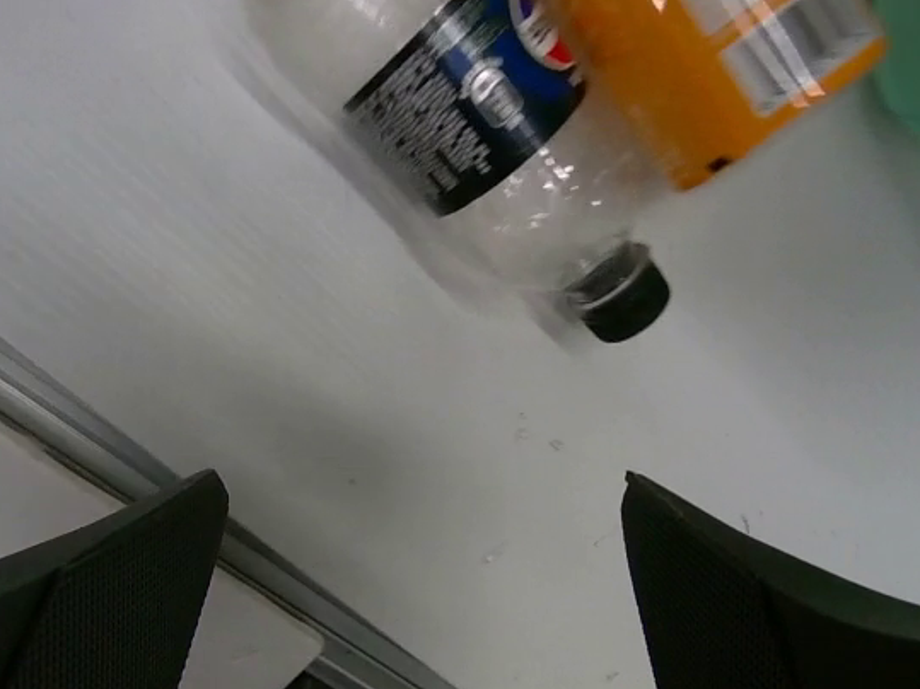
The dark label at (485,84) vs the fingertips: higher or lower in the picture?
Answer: Higher
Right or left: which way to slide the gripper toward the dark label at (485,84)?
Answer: right
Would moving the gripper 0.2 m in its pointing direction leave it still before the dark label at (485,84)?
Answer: No
